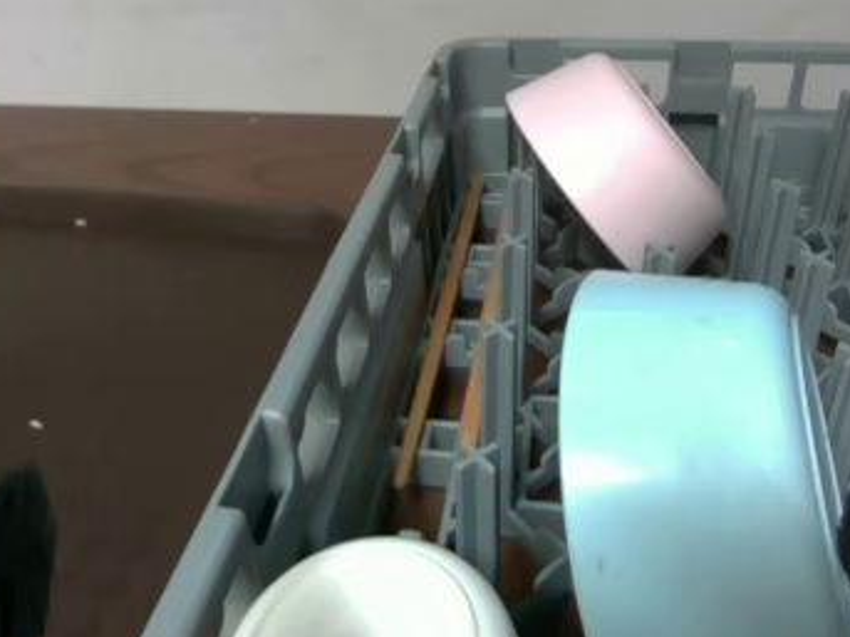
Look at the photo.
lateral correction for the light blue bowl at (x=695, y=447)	right by 2 inches
